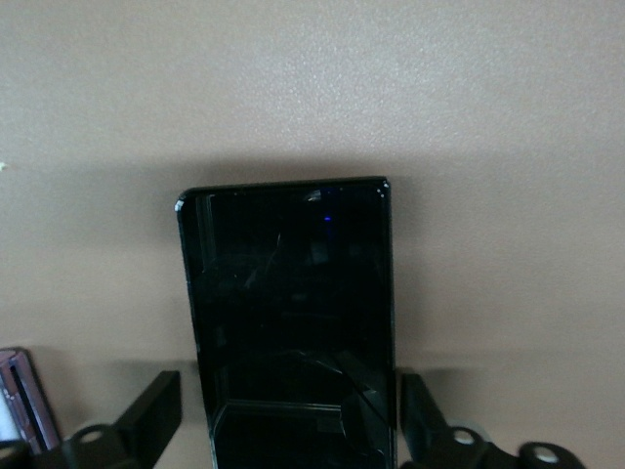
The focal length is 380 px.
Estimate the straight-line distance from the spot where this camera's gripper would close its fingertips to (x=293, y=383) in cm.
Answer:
3.4

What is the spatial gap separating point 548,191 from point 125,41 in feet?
0.49

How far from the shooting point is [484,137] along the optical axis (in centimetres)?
12.5

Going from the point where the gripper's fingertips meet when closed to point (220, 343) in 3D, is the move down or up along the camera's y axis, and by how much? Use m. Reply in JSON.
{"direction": "up", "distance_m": 0.026}

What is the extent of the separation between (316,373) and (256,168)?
0.243 ft

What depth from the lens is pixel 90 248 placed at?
5.47 inches

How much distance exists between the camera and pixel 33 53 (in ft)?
0.41

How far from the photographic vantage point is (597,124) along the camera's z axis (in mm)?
122

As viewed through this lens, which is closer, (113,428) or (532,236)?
(113,428)

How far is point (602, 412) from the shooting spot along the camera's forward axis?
0.483 feet

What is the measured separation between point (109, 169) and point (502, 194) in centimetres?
13.6

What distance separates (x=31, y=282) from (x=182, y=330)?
6.0cm

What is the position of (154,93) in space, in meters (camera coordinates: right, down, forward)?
(-0.053, -0.048, 0.125)

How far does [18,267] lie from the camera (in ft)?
0.47

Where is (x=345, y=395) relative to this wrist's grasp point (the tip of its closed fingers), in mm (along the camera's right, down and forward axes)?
(21, -7, -31)

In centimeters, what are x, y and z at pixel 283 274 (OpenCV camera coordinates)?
(-1.0, 1.2, 12.4)

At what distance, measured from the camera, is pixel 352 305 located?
125mm

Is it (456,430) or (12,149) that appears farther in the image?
(12,149)

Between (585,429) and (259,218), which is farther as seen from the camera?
(585,429)

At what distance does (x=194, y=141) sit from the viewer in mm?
128

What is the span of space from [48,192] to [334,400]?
0.414 feet

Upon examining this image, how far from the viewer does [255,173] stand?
0.428 ft

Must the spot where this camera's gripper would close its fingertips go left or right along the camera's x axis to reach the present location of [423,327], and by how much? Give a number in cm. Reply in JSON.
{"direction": "right", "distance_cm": 5.1}

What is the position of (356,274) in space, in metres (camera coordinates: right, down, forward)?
(0.013, 0.011, 0.123)

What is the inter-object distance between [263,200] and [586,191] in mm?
109
